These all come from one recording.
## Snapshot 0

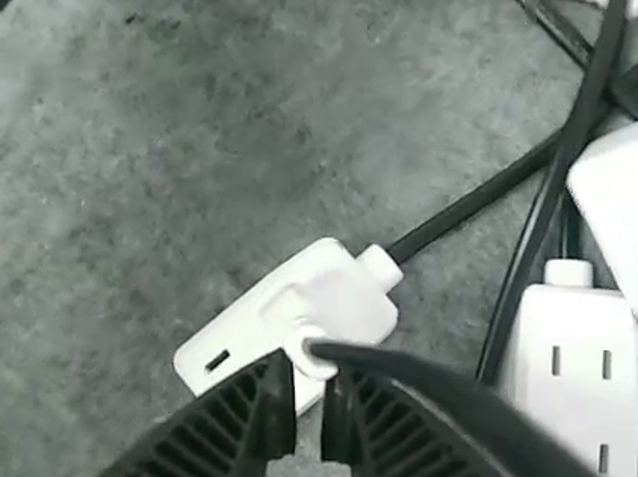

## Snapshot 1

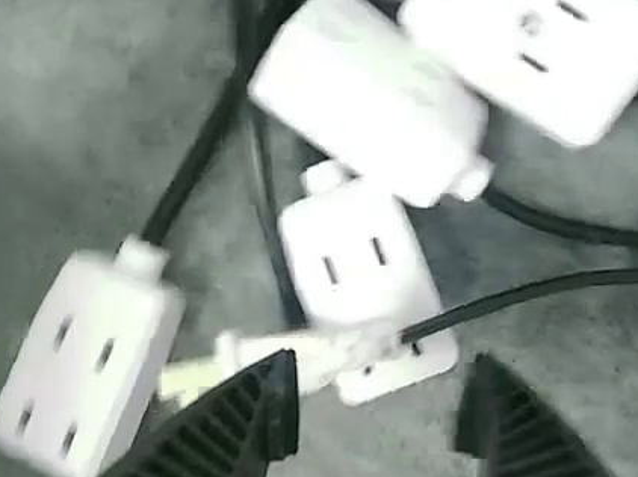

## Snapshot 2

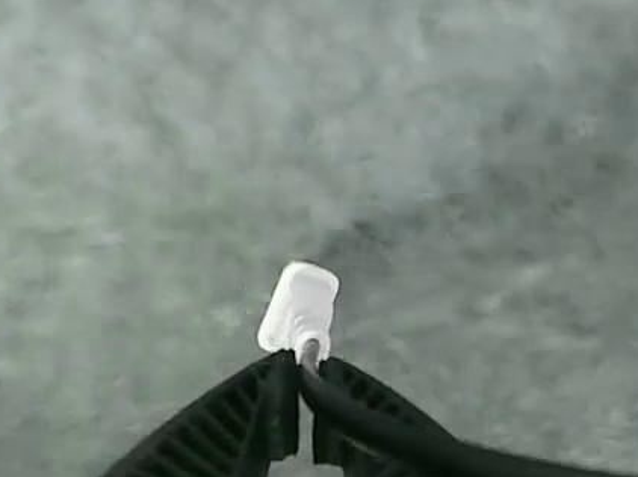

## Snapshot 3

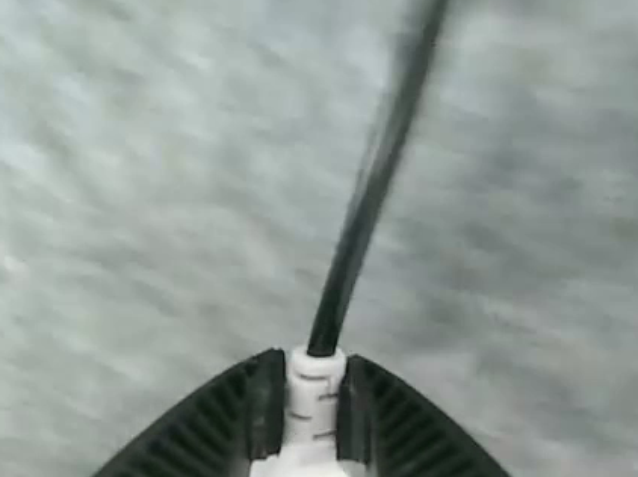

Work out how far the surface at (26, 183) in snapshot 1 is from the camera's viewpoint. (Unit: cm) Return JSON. {"estimate_cm": 18.7}
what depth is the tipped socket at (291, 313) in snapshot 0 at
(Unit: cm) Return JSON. {"estimate_cm": 15.9}
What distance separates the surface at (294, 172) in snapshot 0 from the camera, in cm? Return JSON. {"estimate_cm": 18.2}
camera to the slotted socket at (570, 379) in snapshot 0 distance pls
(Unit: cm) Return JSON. {"estimate_cm": 15.5}
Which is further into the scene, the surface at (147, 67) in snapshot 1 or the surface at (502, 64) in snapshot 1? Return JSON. {"estimate": "surface at (147, 67) in snapshot 1"}
